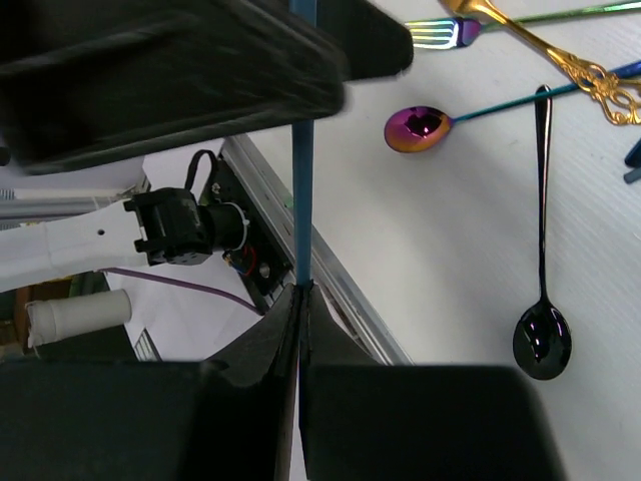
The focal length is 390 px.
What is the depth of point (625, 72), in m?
0.242
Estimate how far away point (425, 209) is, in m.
0.352
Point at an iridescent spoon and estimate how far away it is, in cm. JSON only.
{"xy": [415, 129], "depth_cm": 32.7}
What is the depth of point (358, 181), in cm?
40.1
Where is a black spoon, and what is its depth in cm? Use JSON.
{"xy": [542, 343], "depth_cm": 28.0}
